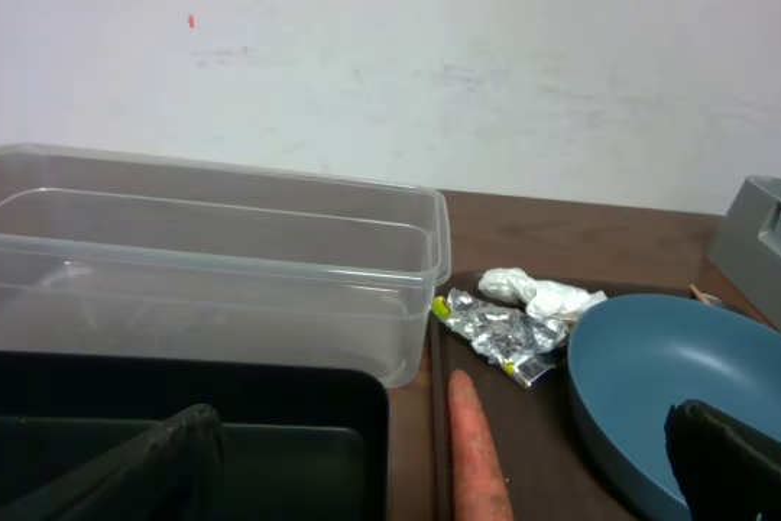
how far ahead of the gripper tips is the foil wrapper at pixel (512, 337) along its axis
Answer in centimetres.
Approximately 21.8 centimetres.
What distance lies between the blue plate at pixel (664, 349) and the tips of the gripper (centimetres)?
Approximately 32.1 centimetres.
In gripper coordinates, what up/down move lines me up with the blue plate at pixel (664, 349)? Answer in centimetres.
Down: 15.0 centimetres.
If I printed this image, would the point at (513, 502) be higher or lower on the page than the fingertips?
Lower.
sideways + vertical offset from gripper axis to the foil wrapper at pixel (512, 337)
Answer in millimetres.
Right: 48 millimetres / down: 133 millimetres.
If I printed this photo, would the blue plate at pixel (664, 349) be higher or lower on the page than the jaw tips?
Higher.
